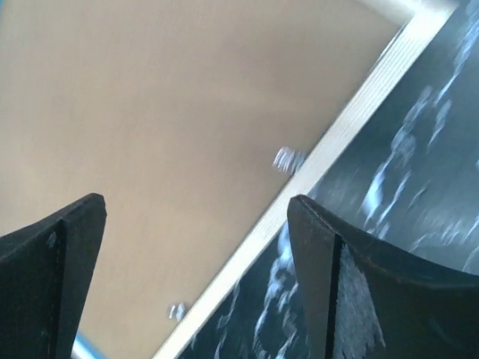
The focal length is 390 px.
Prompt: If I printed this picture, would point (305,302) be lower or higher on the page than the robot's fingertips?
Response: lower

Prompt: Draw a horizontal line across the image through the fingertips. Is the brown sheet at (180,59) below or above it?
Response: above

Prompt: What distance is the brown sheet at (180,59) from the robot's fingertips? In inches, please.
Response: 6.6

